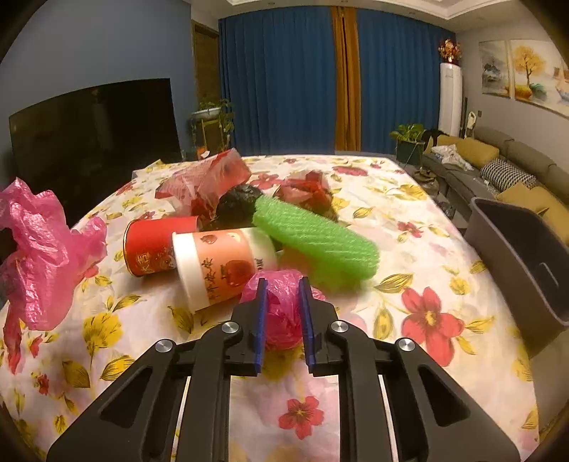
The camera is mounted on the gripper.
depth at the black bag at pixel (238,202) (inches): 9.1
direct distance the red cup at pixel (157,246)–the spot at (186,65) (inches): 102.0
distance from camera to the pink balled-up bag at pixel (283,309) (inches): 4.5
